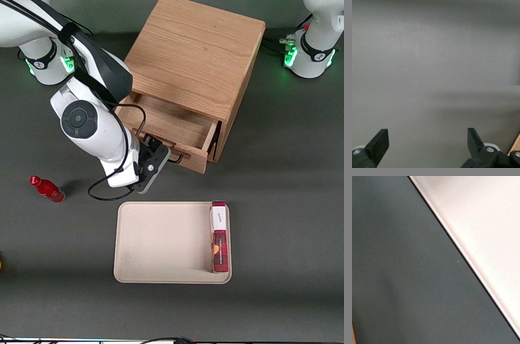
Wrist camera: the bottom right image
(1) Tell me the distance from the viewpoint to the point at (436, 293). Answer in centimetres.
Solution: 39.0 cm
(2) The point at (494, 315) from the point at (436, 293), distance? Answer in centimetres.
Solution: 7.7 cm
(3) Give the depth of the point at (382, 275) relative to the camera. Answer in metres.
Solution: 0.405 m
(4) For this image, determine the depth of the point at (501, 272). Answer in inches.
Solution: 14.6 in
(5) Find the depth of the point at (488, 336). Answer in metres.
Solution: 0.375 m
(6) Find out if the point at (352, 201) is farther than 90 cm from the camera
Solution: No
